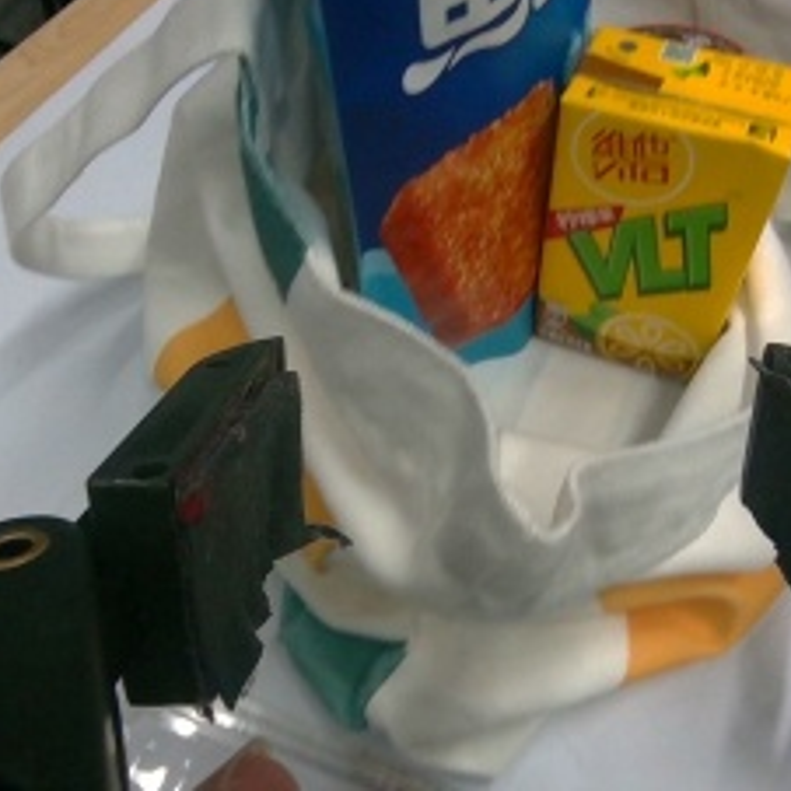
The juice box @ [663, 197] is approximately 61 millimeters in width.
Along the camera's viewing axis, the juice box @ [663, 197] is 219 millimeters out.
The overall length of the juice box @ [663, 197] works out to 108 millimeters.
